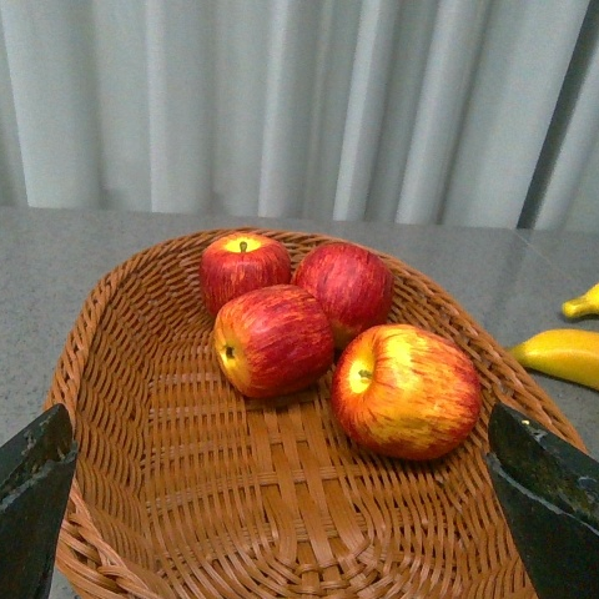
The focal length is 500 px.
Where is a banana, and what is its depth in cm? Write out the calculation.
Location: (589, 358)
Edge pixels: (566, 379), (584, 331)
Apparent size = sqrt((584 - 566)**2 + (379 - 331)**2) = 51 px
Actual size ~ 3.7 cm
Distance from the camera = focal length * actual size / apparent size = 500 * 3.7 / 51 = 36.3 cm
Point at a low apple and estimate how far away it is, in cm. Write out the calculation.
Location: (242, 262)
Edge pixels: (200, 283), (284, 247)
Apparent size = sqrt((284 - 200)**2 + (283 - 247)**2) = 91 px
Actual size ~ 6.4 cm
Distance from the camera = focal length * actual size / apparent size = 500 * 6.4 / 91 = 35.2 cm
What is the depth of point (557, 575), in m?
0.08
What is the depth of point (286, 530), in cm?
23.1
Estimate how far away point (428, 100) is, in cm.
57.9
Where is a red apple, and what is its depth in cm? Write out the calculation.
Location: (406, 398)
Edge pixels: (337, 366), (475, 421)
Apparent size = sqrt((475 - 337)**2 + (421 - 366)**2) = 149 px
Actual size ~ 7.2 cm
Distance from the camera = focal length * actual size / apparent size = 500 * 7.2 / 149 = 24.2 cm
